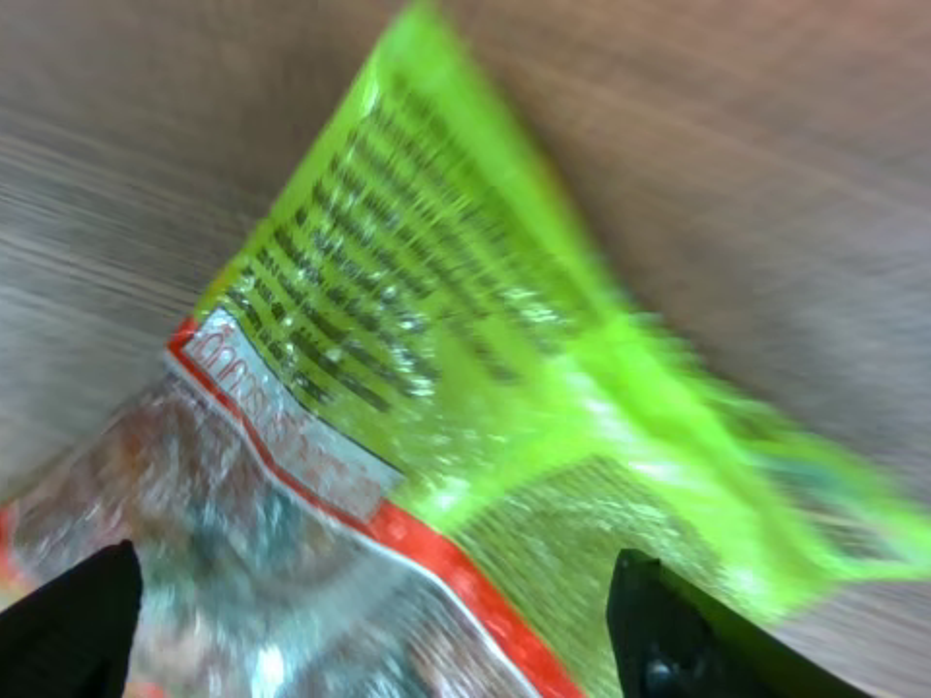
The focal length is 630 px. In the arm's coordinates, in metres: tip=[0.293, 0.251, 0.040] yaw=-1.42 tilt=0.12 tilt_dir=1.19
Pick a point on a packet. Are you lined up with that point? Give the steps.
Packet: at (425, 427)
Spot straight below the gripper: (394, 449)
Gap right in the picture: about 0.006 m
Gap up in the picture: about 0.006 m
Picture right, in the arm's axes = (cos(yaw), sin(yaw)) = (cos(-1.42), sin(-1.42)) = (0.150, -0.989)
Picture up, in the arm's axes = (-sin(yaw), cos(yaw)) = (0.989, 0.150)
Move = gap right * picture right + gap up * picture up = 0.006 * (0.150, -0.989) + 0.006 * (0.989, 0.150) = (0.007, -0.005) m
Target = tip + move = (0.293, 0.251) + (0.007, -0.005) = (0.300, 0.246) m
Distance to move = sqrt(0.007^2 + (-0.005)^2) = 0.009 m
Lined up (within 0.02 m)? 0.009 < 0.02, so yes
